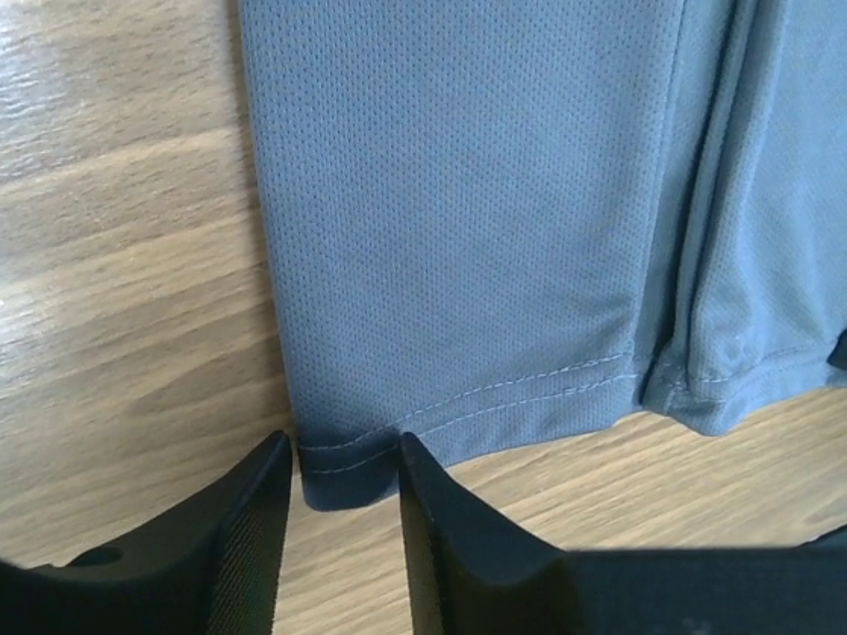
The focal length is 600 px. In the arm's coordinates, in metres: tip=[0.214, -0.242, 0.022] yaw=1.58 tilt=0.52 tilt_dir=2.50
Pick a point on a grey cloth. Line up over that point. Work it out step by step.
Grey cloth: pixel (555, 218)
Going straight down, the gripper lands at: (338, 442)
Gap right in the image ~ 0.056 m
Gap up in the image ~ 0.051 m
Image right, in the arm's axes = (cos(yaw), sin(yaw)) = (cos(1.58), sin(1.58)) = (-0.009, 1.000)
Image up, in the arm's axes = (-sin(yaw), cos(yaw)) = (-1.000, -0.009)
Move = gap right * image right + gap up * image up = 0.056 * (-0.009, 1.000) + 0.051 * (-1.000, -0.009) = (-0.052, 0.056) m
Target = tip + move = (0.214, -0.242) + (-0.052, 0.056) = (0.162, -0.186) m
Distance to move = sqrt((-0.052)**2 + 0.056**2) = 0.076 m
Lined up before moving (within 0.02 m)? 0.076 >= 0.02, so no
